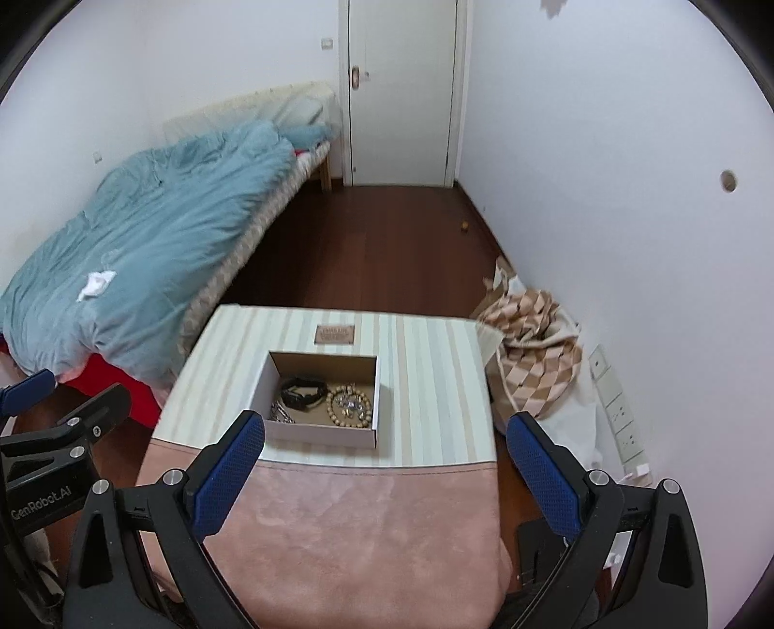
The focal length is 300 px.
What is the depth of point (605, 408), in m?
0.666
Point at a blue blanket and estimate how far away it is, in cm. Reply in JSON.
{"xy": [162, 221], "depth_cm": 68.9}
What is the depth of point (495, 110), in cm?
127.7
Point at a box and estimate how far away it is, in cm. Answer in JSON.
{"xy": [313, 426], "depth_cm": 36.1}
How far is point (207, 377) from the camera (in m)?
0.484
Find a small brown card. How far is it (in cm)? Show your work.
Pixel: (329, 335)
Edge pixels: (315, 335), (354, 335)
Apparent size = 354 − 315 = 39 px
True size ≈ 7.5 cm
Depth = focal length × true size ÷ apparent size = 300 × 7.5 ÷ 39 = 57.7 cm
